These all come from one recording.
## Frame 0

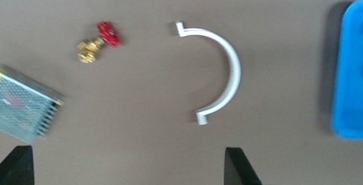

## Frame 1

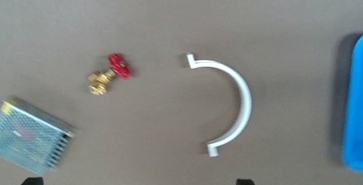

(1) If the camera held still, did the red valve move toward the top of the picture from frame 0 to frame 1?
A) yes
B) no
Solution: B) no
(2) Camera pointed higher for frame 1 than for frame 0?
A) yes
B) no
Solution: A) yes
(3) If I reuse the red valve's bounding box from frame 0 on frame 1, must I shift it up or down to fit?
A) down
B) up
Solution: A) down
